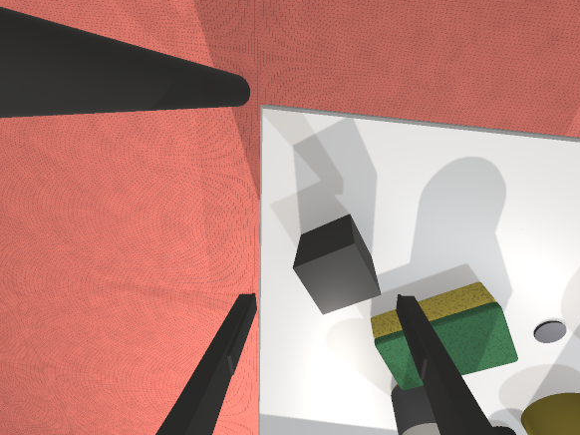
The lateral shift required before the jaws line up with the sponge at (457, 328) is 9.8 cm to the right.
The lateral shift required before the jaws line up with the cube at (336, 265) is 0.6 cm to the right.
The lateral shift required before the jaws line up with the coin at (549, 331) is 19.3 cm to the right.
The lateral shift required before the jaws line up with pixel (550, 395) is 22.4 cm to the right.
